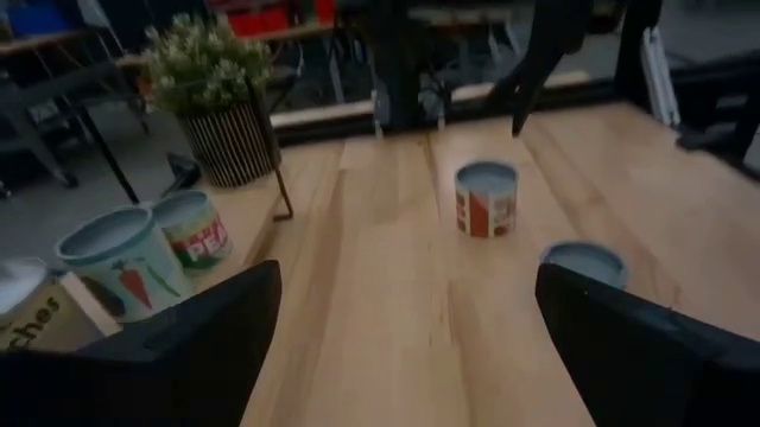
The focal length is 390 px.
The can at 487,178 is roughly 5.8 cm across.
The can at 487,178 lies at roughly 40.1 cm from the camera.
